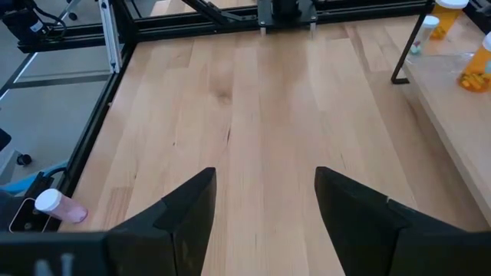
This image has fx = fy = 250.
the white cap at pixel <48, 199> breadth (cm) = 2.6
